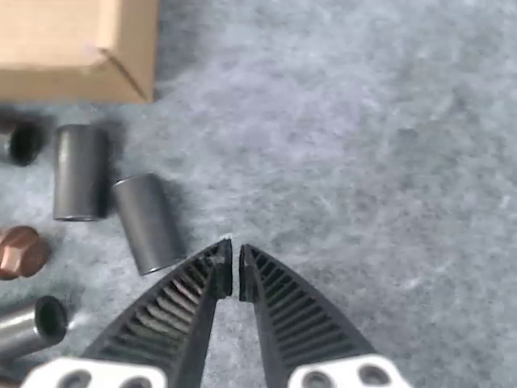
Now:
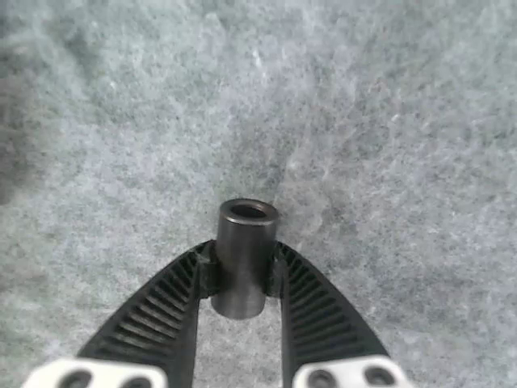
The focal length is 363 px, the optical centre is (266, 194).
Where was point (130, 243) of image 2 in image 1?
[267, 128]
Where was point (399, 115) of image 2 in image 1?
[507, 22]
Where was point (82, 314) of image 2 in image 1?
[213, 196]
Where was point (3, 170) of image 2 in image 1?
[171, 62]
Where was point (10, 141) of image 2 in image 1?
[183, 40]
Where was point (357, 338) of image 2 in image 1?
on the gripper
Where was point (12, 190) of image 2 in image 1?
[175, 79]
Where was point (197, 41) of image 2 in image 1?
out of view
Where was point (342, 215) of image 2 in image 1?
[466, 105]
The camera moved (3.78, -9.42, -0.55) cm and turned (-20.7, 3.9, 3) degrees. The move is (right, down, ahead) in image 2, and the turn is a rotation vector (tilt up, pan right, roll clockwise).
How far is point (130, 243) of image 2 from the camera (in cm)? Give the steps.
Match in image 1: (267, 128)
Lens distortion: small
Corrected for the turn = (267, 128) rotated by (20.7, -3.9, -3) degrees = (232, -24)
Parallax in y = -24 - 243 = -267 px
Pixels from centre = -24 - 194 = -218 px
Depth = (focal length * move down - pixels from centre * move ahead) / parallax = (363 * (-9.42) - (-218) * (-0.55)) / (-267) = (-3419.46 - 119.9) / (-267) = -3539.36 / (-267) = 13.3 cm
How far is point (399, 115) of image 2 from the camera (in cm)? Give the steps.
Match in image 1: (507, 22)
Lens distortion: small
Corrected for the turn = (507, 22) rotated by (20.7, -3.9, -3) degrees = (522, -184)
Parallax in y = -184 - 115 = -299 px
Pixels from centre = -184 - 194 = -378 px
Depth = (focal length * move down - pixels from centre * move ahead) / parallax = (363 * (-9.42) - (-378) * (-0.55)) / (-299) = (-3419.46 - 207.9) / (-299) = -3627.36 / (-299) = 12.1 cm
